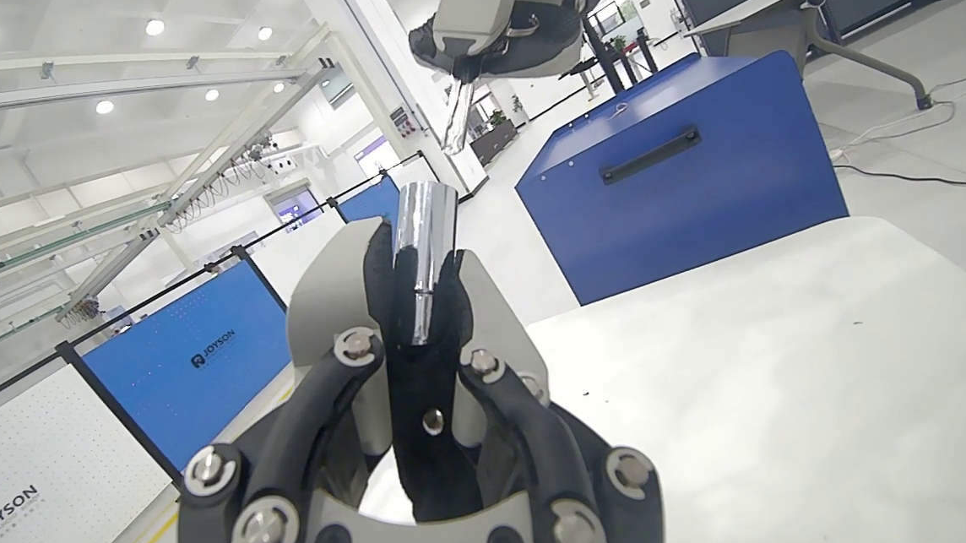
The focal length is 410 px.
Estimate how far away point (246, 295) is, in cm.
363.0
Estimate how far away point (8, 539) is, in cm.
213.5
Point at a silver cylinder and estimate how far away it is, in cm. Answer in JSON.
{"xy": [426, 206], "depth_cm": 12.4}
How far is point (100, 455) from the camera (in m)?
2.727
